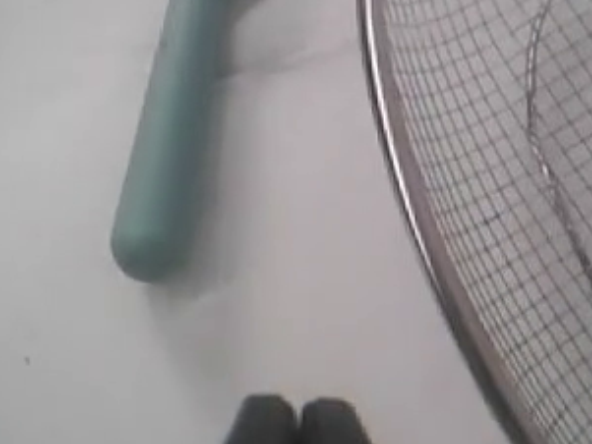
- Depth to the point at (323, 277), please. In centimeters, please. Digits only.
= 29.2
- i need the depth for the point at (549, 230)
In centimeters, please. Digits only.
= 28.4
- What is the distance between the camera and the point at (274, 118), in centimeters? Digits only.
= 30.2
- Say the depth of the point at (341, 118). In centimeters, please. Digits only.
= 29.9
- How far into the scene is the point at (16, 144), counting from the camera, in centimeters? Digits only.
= 31.1
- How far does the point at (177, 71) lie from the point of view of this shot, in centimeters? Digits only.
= 29.2
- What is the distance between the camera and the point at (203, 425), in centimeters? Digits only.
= 28.8
